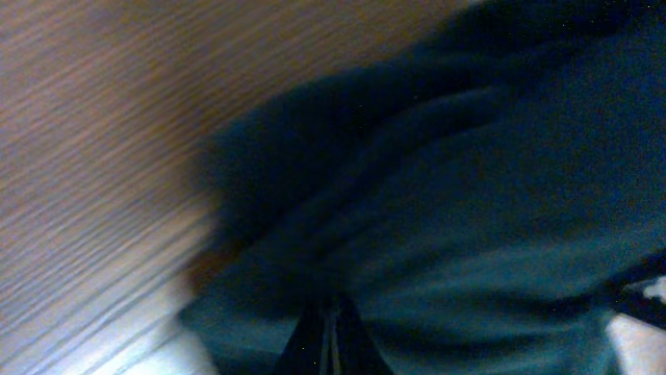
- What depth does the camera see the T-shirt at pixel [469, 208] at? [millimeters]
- 118 millimeters
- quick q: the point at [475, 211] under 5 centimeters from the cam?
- nope
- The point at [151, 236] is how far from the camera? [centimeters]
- 9.8 centimeters
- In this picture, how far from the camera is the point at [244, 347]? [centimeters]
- 11.0 centimeters
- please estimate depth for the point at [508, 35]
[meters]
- 0.120 meters
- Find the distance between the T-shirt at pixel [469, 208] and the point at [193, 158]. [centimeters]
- 9.2 centimeters
